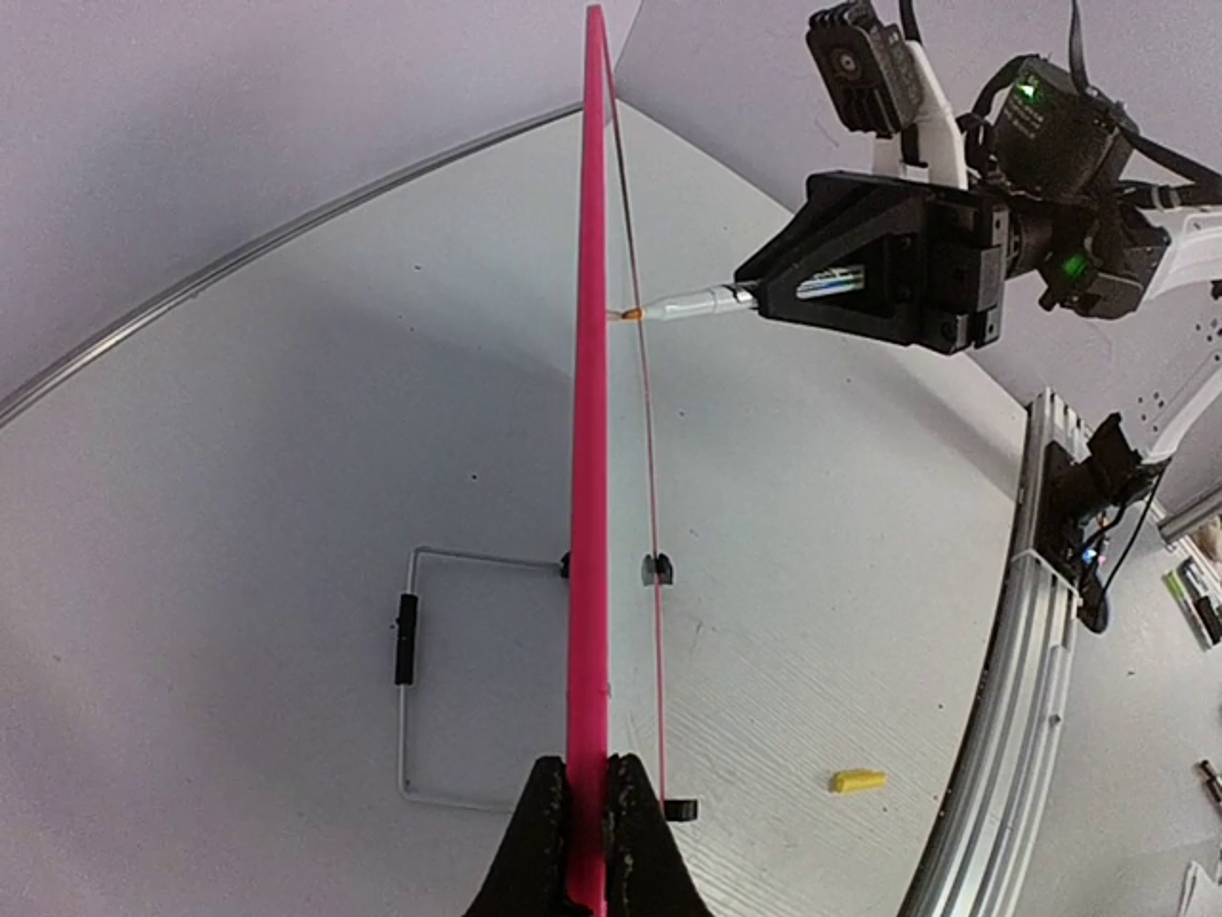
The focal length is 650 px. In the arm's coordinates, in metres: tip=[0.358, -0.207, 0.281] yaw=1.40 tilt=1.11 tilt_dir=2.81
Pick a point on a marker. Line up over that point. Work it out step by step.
Marker: at (715, 300)
Spot straight below the gripper: (446, 831)
Offset right in the image ≈ 0.053 m
Offset up in the image ≈ 0.161 m
Image right, in the arm's axes = (cos(yaw), sin(yaw)) = (cos(1.40), sin(1.40)) = (0.170, 0.985)
Image up, in the arm's axes = (-sin(yaw), cos(yaw)) = (-0.985, 0.170)
Move = offset right × image right + offset up × image up = 0.053 × (0.170, 0.985) + 0.161 × (-0.985, 0.170) = (-0.150, 0.080) m
New position = tip + move = (0.358, -0.207) + (-0.150, 0.080) = (0.208, -0.127) m
Distance to move = √((-0.150)² + 0.080²) = 0.170 m
Lined up to begin with (within 0.02 m)? 0.170 ≥ 0.02, so no
